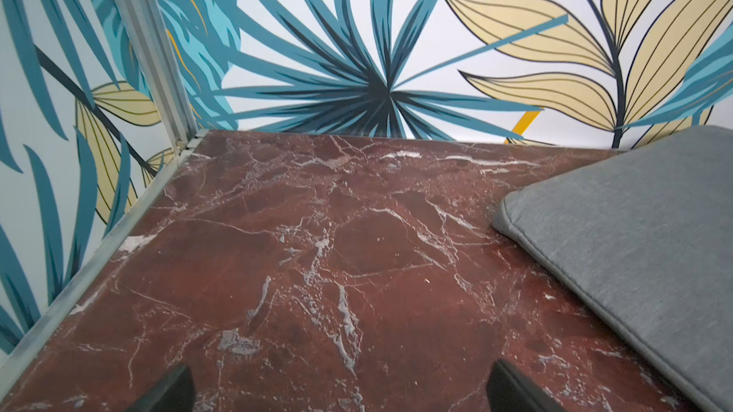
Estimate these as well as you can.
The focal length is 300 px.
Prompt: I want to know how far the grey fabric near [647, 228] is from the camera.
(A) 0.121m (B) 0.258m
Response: (B)

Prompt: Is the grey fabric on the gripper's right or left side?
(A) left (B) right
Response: (B)

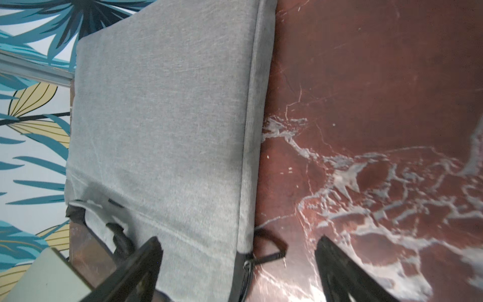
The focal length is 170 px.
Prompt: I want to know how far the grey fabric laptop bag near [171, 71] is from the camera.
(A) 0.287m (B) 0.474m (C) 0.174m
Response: (C)

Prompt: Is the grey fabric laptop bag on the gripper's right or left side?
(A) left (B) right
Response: (A)

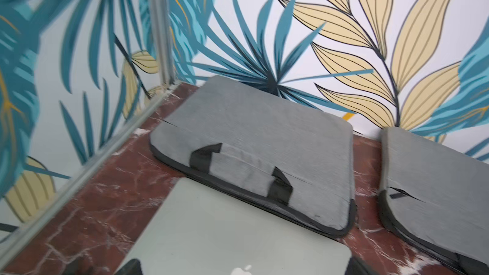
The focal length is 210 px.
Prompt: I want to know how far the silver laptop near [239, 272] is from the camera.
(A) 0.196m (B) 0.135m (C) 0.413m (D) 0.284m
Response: (D)

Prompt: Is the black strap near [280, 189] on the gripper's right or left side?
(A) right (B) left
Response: (A)

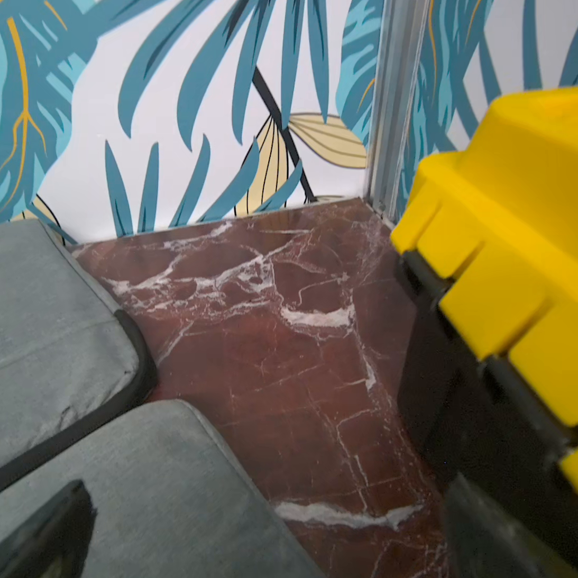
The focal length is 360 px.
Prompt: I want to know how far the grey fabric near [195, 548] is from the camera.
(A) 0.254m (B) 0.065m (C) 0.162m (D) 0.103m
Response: (C)

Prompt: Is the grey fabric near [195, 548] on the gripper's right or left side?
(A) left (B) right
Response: (A)

